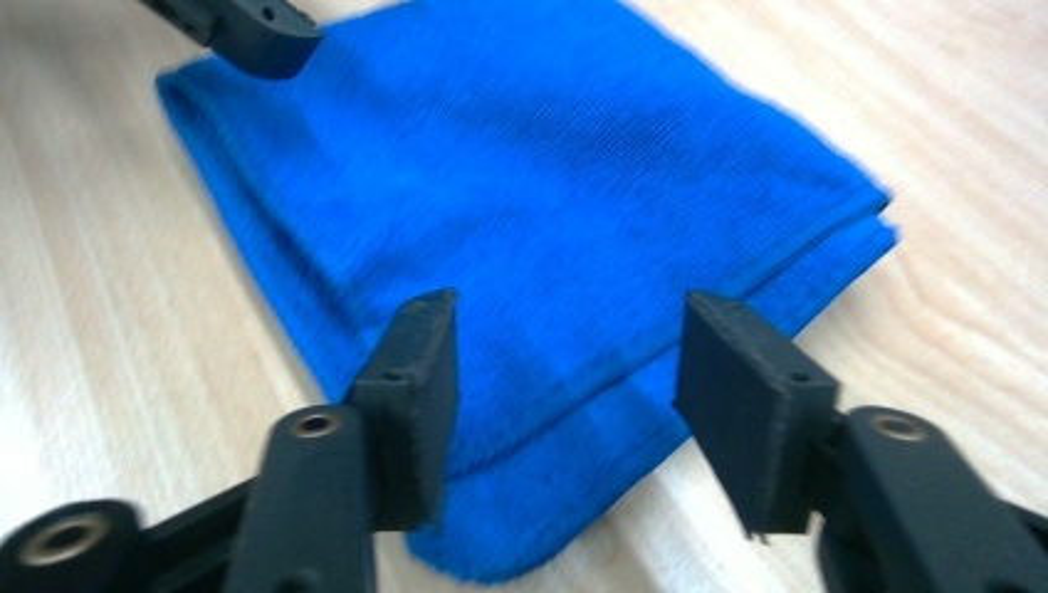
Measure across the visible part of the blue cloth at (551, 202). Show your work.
Physical size ≈ 13.8 cm
Edges: (298, 350), (742, 91)
Apparent size = √((742 − 298)² + (350 − 91)²) = 514 px
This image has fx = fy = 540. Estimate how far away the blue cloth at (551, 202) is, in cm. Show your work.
Distance from the camera = focal length × physical size / apparent size = 540 × 13.8 / 514 = 14.5 cm
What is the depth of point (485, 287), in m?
0.136
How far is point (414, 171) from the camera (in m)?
0.151
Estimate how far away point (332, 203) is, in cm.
14.5
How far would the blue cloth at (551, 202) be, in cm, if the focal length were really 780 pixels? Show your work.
Distance from the camera = focal length × physical size / apparent size = 780 × 13.8 / 514 = 20.9 cm
